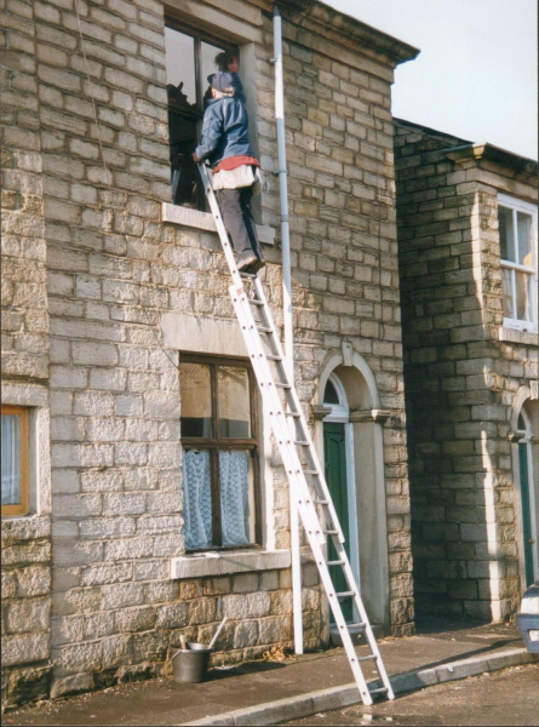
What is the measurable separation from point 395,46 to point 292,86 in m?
1.95

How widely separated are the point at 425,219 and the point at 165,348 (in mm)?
6363

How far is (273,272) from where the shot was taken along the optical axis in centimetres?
1104

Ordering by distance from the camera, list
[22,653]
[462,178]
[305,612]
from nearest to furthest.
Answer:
[22,653] < [305,612] < [462,178]

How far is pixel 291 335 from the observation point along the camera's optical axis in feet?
36.0

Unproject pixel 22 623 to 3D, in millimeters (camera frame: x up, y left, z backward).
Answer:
(-1944, 1849, -8016)

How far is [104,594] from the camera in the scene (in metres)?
8.81

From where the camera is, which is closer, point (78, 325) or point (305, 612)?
point (78, 325)

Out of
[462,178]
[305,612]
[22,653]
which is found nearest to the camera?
[22,653]

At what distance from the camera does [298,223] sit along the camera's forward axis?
1146 cm

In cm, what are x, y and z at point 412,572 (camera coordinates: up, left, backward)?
(-265, -181, -1357)

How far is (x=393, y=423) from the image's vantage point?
1236 cm

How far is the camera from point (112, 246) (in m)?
9.34

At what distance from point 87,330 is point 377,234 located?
4732 millimetres

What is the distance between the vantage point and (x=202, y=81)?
1088 centimetres

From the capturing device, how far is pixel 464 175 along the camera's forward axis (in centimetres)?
1457

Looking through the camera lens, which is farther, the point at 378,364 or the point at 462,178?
the point at 462,178

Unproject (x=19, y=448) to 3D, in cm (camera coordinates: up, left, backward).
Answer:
(-66, 194, -833)

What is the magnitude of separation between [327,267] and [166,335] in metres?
2.72

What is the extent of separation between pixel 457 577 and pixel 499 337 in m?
3.25

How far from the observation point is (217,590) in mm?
9820

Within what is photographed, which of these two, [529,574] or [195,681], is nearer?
[195,681]

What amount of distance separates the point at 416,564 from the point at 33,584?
764 cm
